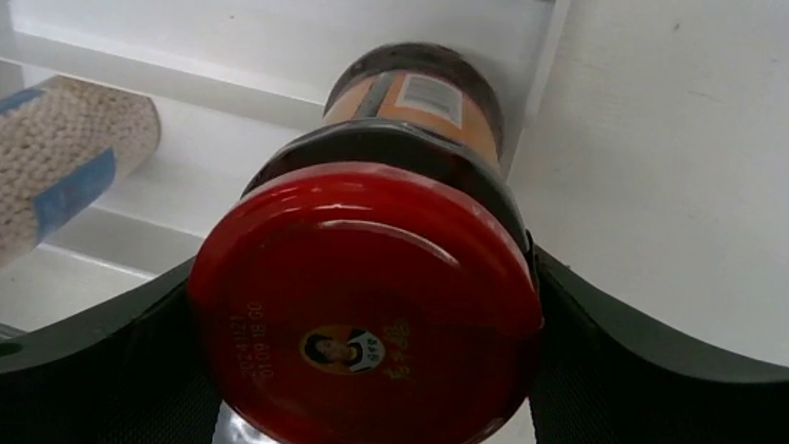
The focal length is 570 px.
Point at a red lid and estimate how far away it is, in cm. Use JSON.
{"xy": [366, 298], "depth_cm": 9.7}
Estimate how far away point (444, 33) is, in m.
0.249
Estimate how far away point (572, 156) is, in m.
0.268
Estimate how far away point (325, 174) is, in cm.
9.4
